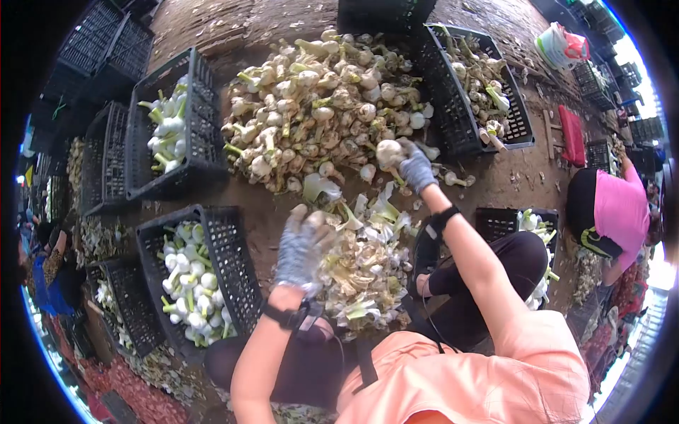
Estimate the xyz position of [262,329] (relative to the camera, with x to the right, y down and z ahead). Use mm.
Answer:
(-128, 171, 278)

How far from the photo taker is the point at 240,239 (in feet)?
2.12

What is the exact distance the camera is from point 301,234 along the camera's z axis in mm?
327

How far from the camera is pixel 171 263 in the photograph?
1.572 ft

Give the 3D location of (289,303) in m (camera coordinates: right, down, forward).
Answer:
(-0.086, 0.131, 0.298)

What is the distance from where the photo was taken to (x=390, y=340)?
0.41 metres

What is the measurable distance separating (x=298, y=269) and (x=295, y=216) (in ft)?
0.37

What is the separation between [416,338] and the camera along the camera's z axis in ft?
1.33

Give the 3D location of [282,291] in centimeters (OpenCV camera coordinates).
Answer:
(-9.6, 11.3, 29.8)

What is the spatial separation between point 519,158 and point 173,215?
1372 millimetres

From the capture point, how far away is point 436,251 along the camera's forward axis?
675mm

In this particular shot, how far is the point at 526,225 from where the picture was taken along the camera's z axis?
0.55 m

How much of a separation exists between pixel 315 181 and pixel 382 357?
1.578ft

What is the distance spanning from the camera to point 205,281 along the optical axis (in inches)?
19.61

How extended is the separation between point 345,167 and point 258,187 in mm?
305

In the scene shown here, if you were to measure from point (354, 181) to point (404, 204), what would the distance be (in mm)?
184

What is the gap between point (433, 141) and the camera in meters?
0.69
